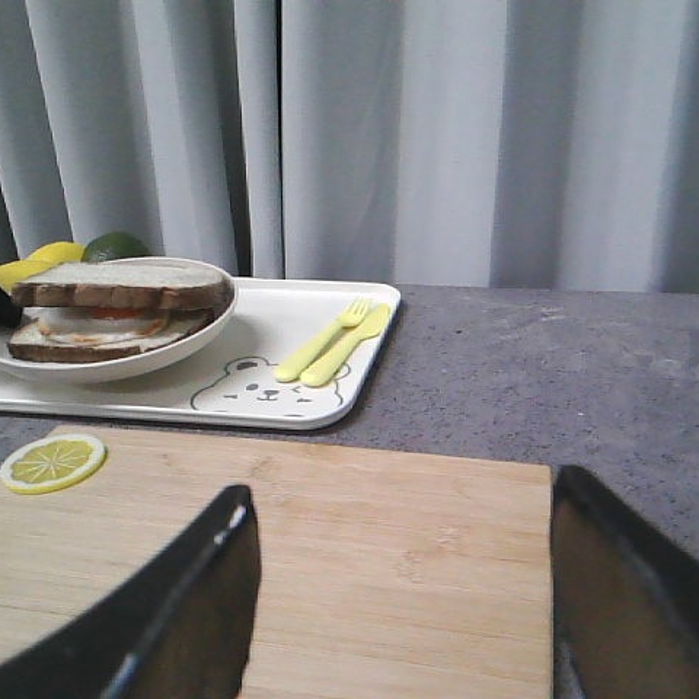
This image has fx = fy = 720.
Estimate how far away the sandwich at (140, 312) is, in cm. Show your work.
Physical size ≈ 15.6 cm
Edges: (25, 312), (220, 312)
Apparent size = 220 − 25 = 195 px
Distance from the camera = focal length × physical size / apparent size = 720 × 15.6 / 195 = 57.6 cm
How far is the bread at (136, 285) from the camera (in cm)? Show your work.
Physical size ≈ 15.6 cm
Edges: (18, 283), (227, 288)
Apparent size = √((227 − 18)² + (288 − 283)²) = 209 px
Distance from the camera = focal length × physical size / apparent size = 720 × 15.6 / 209 = 53.7 cm
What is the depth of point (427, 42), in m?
0.702
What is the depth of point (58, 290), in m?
0.546
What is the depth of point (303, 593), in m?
0.340
